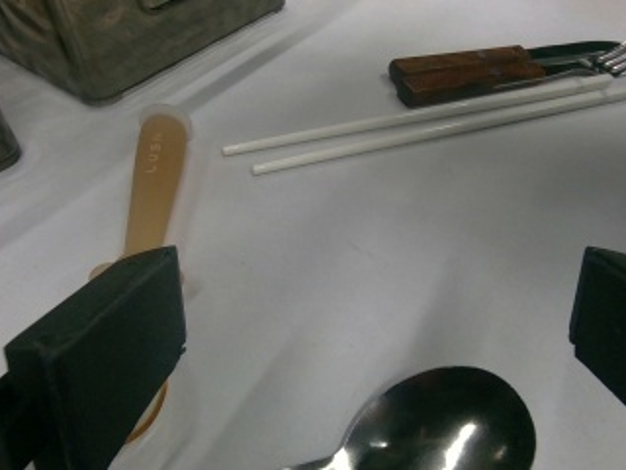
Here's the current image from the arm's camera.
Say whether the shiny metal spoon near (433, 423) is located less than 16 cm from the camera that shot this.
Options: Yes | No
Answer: Yes
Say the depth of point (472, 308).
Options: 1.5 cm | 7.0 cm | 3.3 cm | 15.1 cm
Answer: 15.1 cm
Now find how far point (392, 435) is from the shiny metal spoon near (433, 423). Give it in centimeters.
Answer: 1.1 cm.
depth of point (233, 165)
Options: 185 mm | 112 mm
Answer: 185 mm
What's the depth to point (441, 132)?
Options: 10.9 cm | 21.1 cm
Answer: 21.1 cm
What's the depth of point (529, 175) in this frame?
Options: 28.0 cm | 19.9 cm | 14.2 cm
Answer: 19.9 cm
